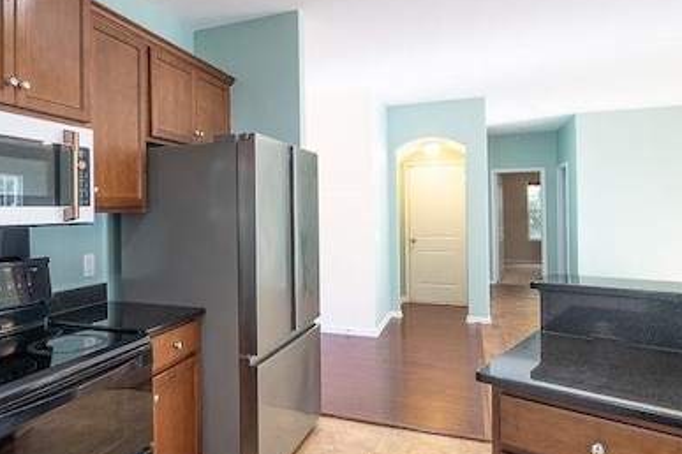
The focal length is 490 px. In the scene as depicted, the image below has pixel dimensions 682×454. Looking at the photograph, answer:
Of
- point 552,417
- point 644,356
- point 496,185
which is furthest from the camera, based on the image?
point 496,185

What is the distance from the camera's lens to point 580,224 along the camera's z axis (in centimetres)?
716

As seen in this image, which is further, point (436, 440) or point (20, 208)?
point (436, 440)

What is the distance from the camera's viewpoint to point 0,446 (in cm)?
123

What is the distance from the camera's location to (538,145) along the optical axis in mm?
8969

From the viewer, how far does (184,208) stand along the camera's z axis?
2.33 m

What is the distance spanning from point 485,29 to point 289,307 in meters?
2.48

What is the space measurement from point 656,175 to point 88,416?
7.32m

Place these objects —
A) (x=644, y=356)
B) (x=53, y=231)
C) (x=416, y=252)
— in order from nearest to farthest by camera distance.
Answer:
(x=644, y=356) → (x=53, y=231) → (x=416, y=252)

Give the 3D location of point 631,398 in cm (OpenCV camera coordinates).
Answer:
(69, 42, 132)

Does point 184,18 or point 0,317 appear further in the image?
point 184,18

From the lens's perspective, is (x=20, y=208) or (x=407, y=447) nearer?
(x=20, y=208)

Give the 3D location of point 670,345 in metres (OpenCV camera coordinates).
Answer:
(1.04, 0.38, 1.74)

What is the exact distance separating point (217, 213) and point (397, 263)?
174 inches

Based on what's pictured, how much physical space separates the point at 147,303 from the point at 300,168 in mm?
1110

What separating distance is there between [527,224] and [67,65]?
1157 cm

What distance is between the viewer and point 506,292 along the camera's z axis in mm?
8323

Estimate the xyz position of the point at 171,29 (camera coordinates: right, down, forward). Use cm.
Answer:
(-111, -130, 302)

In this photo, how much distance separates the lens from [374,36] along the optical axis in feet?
11.9

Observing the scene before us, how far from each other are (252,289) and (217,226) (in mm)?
345

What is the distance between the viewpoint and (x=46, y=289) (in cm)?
193

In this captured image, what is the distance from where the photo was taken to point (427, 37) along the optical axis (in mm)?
3737

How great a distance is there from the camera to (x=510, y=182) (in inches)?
475
